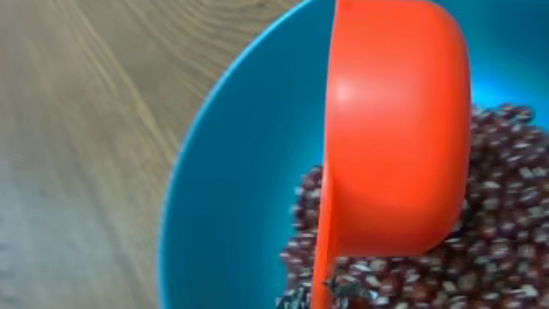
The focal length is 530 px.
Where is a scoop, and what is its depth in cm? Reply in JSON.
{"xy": [399, 72], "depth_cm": 10.2}
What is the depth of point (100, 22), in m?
0.515
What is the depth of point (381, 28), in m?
0.108
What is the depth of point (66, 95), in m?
0.482
